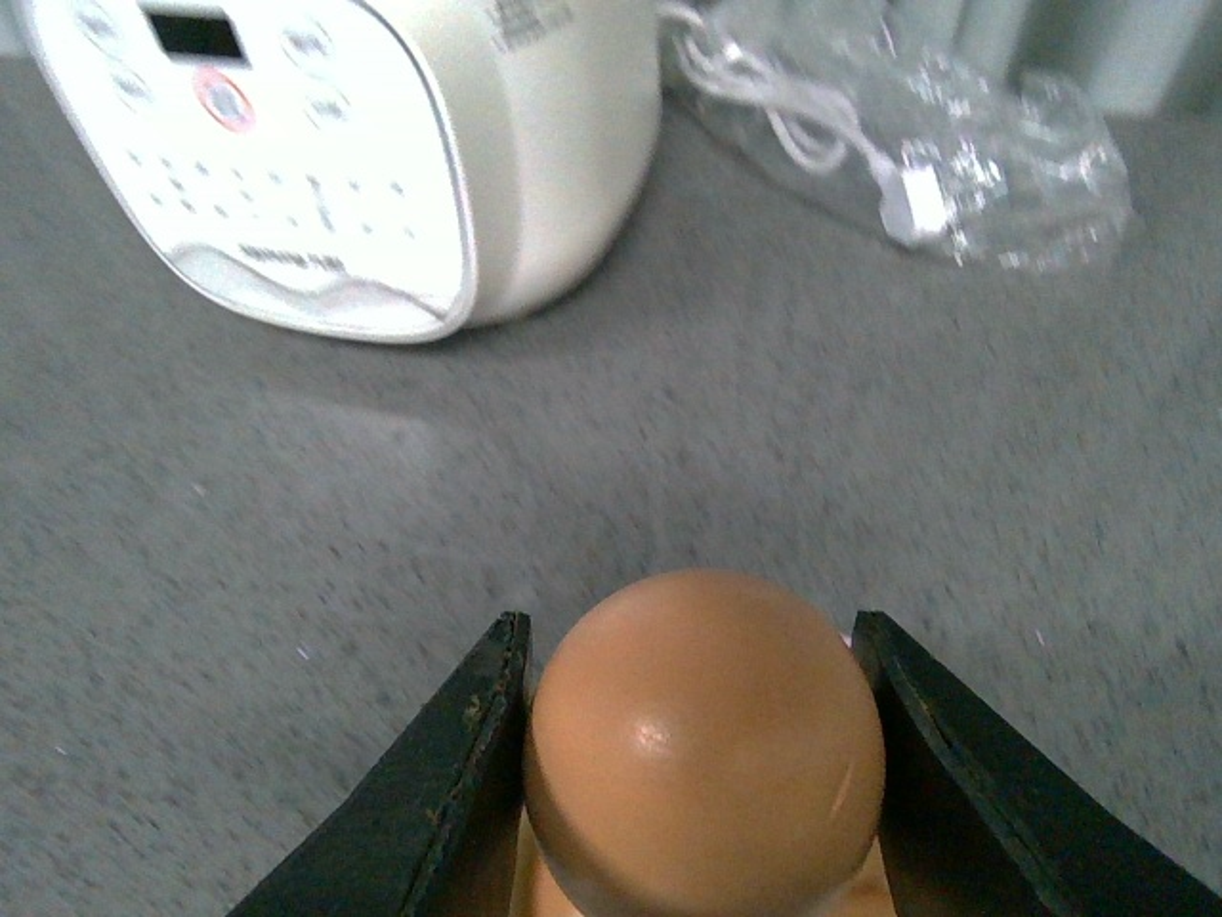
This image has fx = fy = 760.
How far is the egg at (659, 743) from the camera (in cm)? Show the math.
Actual size ≈ 3.7 cm
Endpoints: (527, 743), (881, 743)
Size in pixels = 881 - 527 = 354 px
Depth = focal length × actual size / size in pixels = 760 × 3.7 / 354 = 7.9 cm
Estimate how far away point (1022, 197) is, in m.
0.338
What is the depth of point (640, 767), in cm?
7.3
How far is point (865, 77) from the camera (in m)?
0.374
